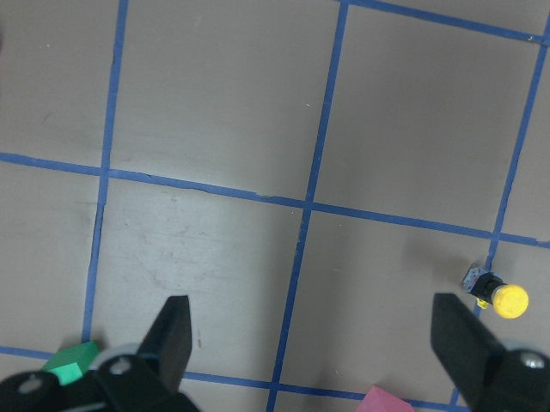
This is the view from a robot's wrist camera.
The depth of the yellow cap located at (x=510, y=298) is 42.9cm.
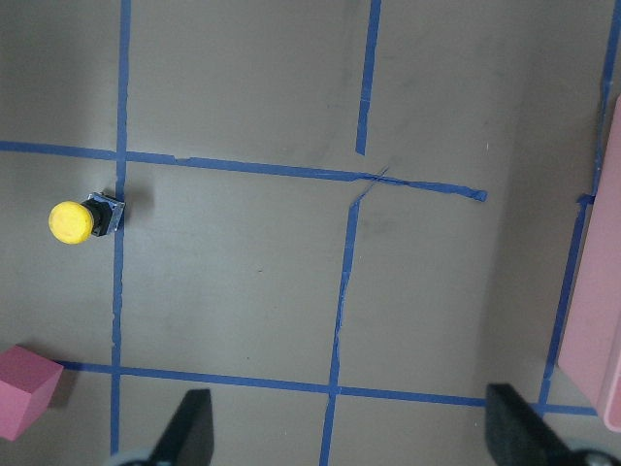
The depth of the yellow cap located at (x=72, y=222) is 39.5cm.
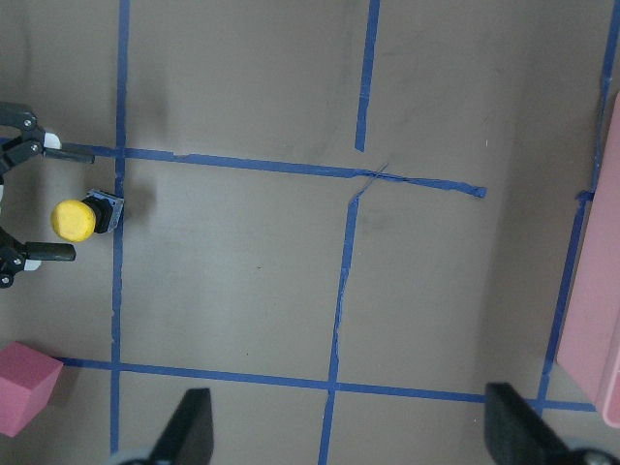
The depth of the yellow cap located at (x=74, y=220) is 39.4cm.
